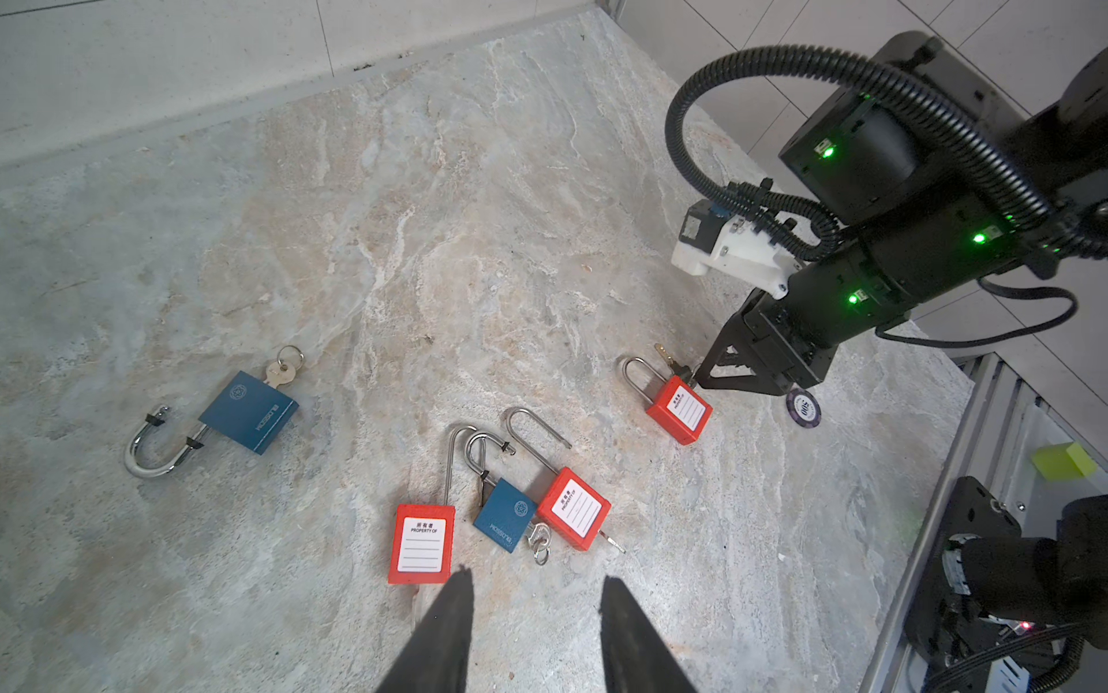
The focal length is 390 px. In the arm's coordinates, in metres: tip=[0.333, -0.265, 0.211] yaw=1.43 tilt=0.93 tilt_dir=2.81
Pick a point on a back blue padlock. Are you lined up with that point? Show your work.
Back blue padlock: pixel (251, 410)
Going straight down, the gripper lands at: (459, 575)
Error right in the picture ≈ -0.148 m
Error up in the picture ≈ 0.097 m
Picture right, in the arm's axes = (cos(yaw), sin(yaw)) = (cos(1.43), sin(1.43)) = (0.140, 0.990)
Picture up, in the arm's axes = (-sin(yaw), cos(yaw)) = (-0.990, 0.140)
Move = error right * picture right + error up * picture up = -0.148 * (0.140, 0.990) + 0.097 * (-0.990, 0.140) = (-0.117, -0.133) m
Target = tip + move = (0.333, -0.265) + (-0.117, -0.133) = (0.216, -0.398) m
Length of the move = sqrt((-0.117)^2 + (-0.133)^2) = 0.177 m
Lined up (within 0.02 m)? 0.177 >= 0.02, so no
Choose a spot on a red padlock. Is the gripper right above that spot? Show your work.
Red padlock: pixel (678, 410)
Going straight down, the gripper lands at: (459, 575)
Error right in the picture ≈ 0.181 m
Error up in the picture ≈ 0.120 m
Picture right, in the arm's axes = (cos(yaw), sin(yaw)) = (cos(1.43), sin(1.43)) = (0.140, 0.990)
Picture up, in the arm's axes = (-sin(yaw), cos(yaw)) = (-0.990, 0.140)
Move = error right * picture right + error up * picture up = 0.181 * (0.140, 0.990) + 0.120 * (-0.990, 0.140) = (-0.093, 0.196) m
Target = tip + move = (0.333, -0.265) + (-0.093, 0.196) = (0.240, -0.069) m
Length of the move = sqrt((-0.093)^2 + 0.196^2) = 0.217 m
Lined up (within 0.02 m)? 0.217 >= 0.02, so no
